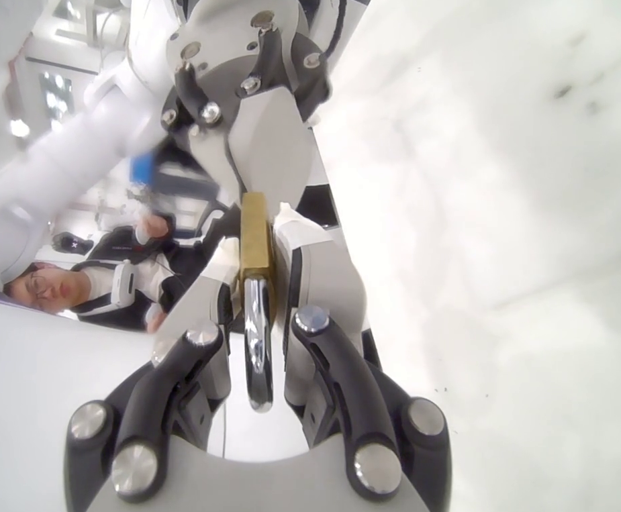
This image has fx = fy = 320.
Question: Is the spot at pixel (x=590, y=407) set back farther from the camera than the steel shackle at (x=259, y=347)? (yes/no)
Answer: yes

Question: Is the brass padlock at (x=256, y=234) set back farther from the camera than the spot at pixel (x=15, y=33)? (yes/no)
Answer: no

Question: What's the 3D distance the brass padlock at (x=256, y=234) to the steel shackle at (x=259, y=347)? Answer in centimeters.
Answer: Looks like 3.6 cm.

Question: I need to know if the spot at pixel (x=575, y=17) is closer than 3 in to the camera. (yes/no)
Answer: no

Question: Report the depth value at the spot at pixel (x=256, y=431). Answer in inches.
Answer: 14.2 in or so.

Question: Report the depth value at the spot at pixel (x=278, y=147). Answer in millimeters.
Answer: It's roughly 130 mm from the lens.

